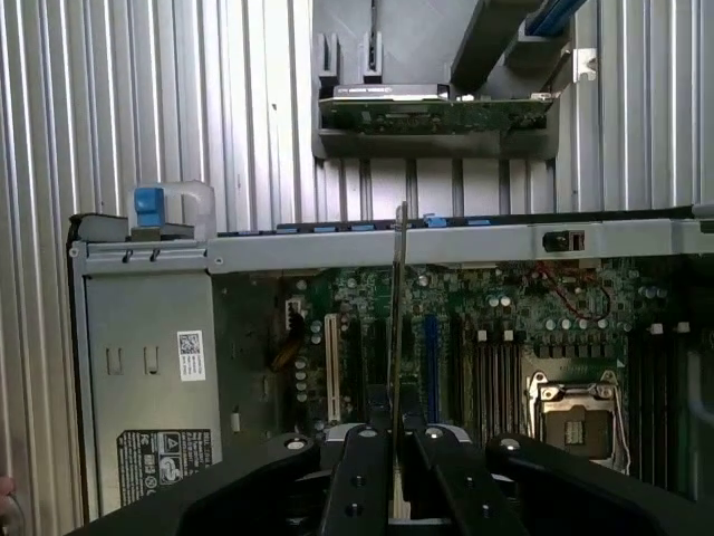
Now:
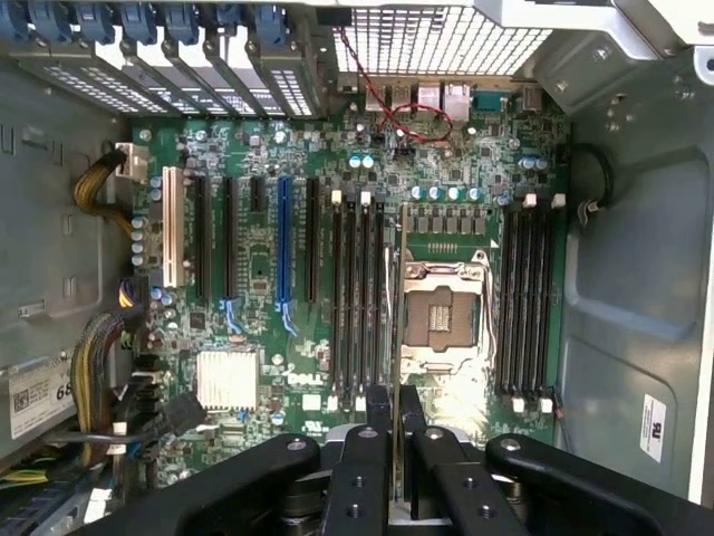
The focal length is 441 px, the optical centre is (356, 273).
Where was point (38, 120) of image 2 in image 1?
[251, 310]
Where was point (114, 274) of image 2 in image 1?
[281, 411]
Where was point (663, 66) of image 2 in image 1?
out of view
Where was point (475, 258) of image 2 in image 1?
[604, 377]
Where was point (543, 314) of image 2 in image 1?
[671, 425]
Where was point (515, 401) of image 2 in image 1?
hidden
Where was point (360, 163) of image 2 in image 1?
[499, 302]
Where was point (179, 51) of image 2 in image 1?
hidden
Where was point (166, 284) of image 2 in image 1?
[331, 418]
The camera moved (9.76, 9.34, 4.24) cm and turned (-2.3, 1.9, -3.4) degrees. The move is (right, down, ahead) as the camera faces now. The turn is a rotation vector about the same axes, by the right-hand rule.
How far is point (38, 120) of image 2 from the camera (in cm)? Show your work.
Match in image 1: (251, 310)
Lens distortion: small
With the camera's turn undone = (251, 310) rotated by (2.3, -1.9, 3.4) degrees = (234, 286)
Parallax in x = 234 - 38 = 196 px
Pixels from centre = 234 - 356 = -122 px
Depth = (focal length · move right - pixels from centre · move ahead) / parallax = (441 · 9.76 - (-122) · 4.24) / 196 = (4304.16 - (-517.28)) / 196 = 4821.44 / 196 = 24.6 cm
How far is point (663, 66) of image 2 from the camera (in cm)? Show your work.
Match in image 1: out of view, so can't triangulate
Estimated depth ≈ 18.9 cm
